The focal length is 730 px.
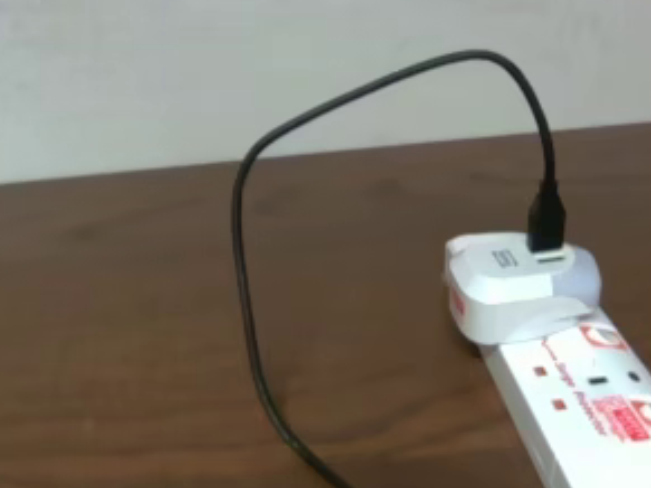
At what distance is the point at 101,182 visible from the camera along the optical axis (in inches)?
23.49

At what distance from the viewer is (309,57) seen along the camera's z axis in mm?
584

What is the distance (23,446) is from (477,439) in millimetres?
210

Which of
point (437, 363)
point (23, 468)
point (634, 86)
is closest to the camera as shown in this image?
point (23, 468)

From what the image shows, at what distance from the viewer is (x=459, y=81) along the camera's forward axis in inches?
23.81

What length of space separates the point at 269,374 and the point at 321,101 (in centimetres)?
29.6

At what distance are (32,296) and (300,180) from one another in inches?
8.69

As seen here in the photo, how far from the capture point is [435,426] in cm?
33.0

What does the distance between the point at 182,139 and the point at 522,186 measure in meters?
0.277

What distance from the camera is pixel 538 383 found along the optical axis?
0.319 meters

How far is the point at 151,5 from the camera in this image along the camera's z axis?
1.816ft

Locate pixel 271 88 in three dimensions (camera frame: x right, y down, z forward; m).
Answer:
(-0.044, -0.126, 0.593)

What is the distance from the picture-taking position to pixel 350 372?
36.8cm

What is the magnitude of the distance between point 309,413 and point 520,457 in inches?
3.84

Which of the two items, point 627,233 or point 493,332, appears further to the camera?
point 627,233

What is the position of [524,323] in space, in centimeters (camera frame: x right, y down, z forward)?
(9.3, 3.7, 34.0)

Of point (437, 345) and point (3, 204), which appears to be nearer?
point (437, 345)

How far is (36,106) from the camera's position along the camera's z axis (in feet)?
1.909

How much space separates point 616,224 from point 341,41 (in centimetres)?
25.3

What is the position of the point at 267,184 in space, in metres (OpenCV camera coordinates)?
(-0.046, -0.046, 0.569)

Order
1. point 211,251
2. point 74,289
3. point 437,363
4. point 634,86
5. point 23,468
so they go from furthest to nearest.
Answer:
point 634,86, point 211,251, point 74,289, point 437,363, point 23,468

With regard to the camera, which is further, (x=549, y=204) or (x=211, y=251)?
(x=211, y=251)

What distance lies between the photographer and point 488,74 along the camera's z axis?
0.605m
